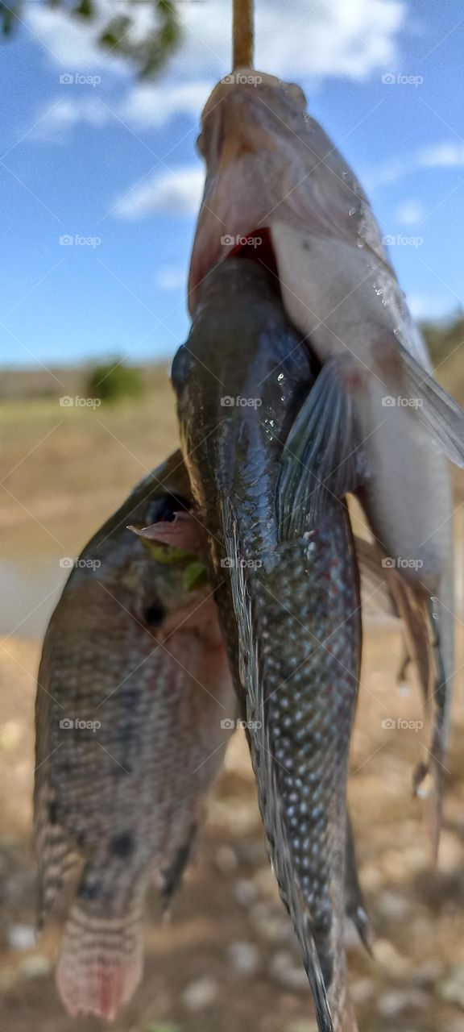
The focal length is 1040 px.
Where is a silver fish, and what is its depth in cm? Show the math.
Position in the image: (283, 592)
Endpoints: (240, 258), (339, 1025)
Size in pixels = √((339 − 240)² + (1025 − 258)²) = 773 px
True size ≈ 18.0 cm
Distance from the camera = focal length × true size / size in pixels = 1040 × 18.0 / 773 = 24.2 cm
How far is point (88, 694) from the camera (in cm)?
28.9
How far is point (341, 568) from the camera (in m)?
0.25
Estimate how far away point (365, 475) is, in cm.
24.7
